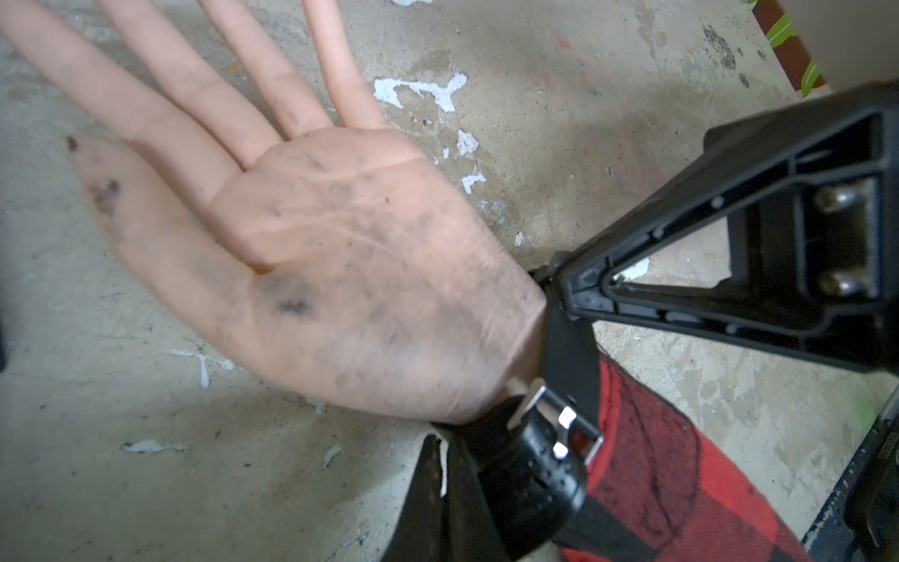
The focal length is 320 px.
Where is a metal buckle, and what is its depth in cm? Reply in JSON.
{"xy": [541, 399], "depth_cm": 9.0}
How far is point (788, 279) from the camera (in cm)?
9.0
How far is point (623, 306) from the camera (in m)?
0.10
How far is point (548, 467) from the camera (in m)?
0.09
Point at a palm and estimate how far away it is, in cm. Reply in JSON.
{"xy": [360, 291], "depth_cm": 8.5}
